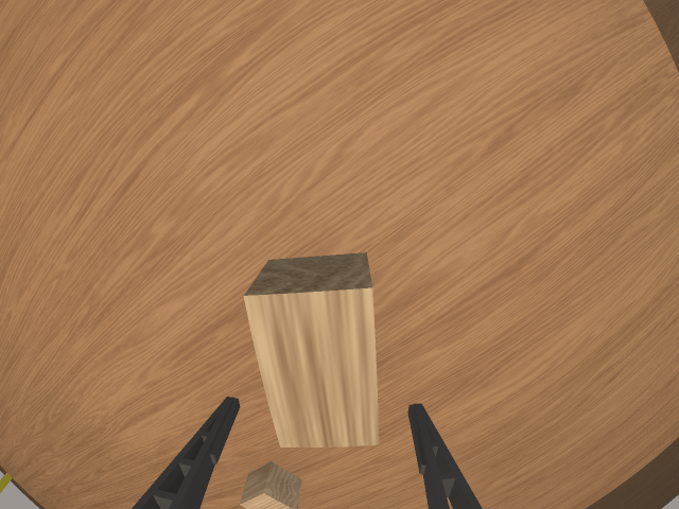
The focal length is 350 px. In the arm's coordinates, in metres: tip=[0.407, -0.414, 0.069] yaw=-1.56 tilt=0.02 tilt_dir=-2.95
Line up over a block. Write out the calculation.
Block: at (317, 349)
Where the gripper would land: (327, 358)
Gap right in the image ≈ -0.005 m
Gap up in the image ≈ 0.005 m
Image right, in the arm's axes = (cos(yaw), sin(yaw)) = (cos(-1.56), sin(-1.56)) = (0.011, -1.000)
Image up, in the arm's axes = (-sin(yaw), cos(yaw)) = (1.000, 0.011)
Move = gap right · image right + gap up · image up = -0.005 · (0.011, -1.000) + 0.005 · (1.000, 0.011) = (0.005, 0.005) m
New position = tip + move = (0.407, -0.414) + (0.005, 0.005) = (0.412, -0.409) m
Length of the move = √(0.005² + 0.005²) = 0.007 m
Lined up to begin with (within 0.02 m)? 0.007 < 0.02, so yes
